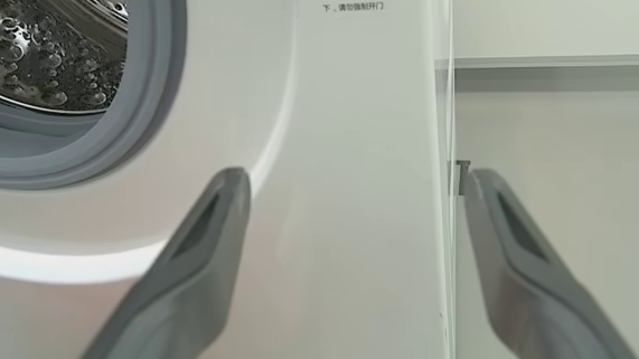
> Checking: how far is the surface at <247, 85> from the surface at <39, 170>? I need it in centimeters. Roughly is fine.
17 centimetres
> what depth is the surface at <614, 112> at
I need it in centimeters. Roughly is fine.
84 centimetres
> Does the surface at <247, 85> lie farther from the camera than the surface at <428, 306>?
nope
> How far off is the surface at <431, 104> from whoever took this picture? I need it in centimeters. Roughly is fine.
26 centimetres
